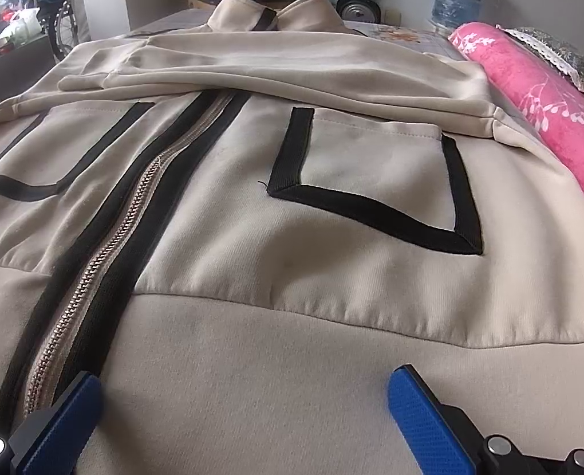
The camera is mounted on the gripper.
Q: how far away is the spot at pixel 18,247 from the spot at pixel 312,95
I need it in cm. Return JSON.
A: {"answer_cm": 22.5}
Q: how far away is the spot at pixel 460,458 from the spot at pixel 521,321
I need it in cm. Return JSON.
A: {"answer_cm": 8.6}
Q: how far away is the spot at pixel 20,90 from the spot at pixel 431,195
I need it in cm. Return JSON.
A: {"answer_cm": 164.1}
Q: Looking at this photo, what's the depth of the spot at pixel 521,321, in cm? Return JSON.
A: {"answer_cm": 12.3}
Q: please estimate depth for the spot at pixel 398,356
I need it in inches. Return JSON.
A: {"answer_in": 4.7}
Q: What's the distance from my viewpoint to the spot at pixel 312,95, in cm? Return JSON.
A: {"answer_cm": 25.8}
